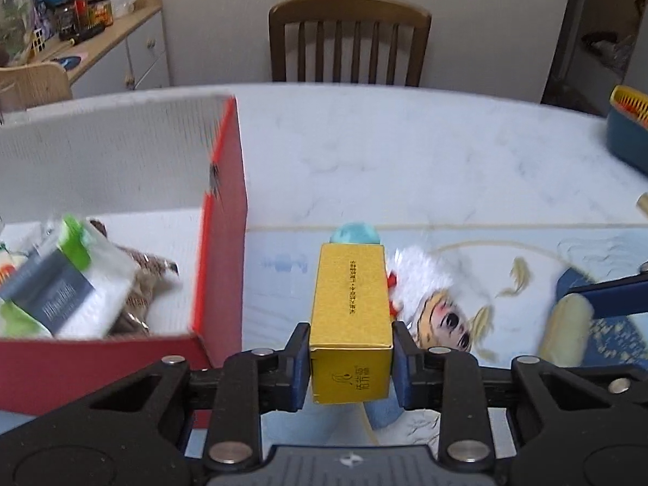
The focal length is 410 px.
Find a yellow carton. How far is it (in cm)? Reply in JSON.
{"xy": [349, 335], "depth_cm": 13.4}
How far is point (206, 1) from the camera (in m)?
0.988
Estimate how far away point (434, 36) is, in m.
1.151
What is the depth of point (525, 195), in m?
0.405
